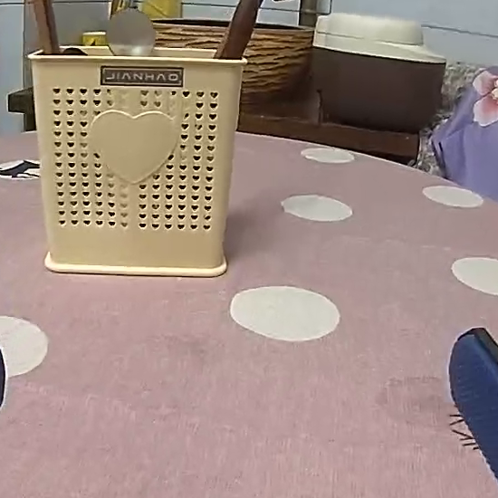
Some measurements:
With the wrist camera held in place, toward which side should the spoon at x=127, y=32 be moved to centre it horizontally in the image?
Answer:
right
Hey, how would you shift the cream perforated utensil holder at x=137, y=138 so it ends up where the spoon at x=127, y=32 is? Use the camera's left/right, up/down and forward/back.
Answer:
0.5 inches left, then 3.0 inches up, then 1.0 inches forward
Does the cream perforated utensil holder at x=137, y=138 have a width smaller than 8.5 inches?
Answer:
yes
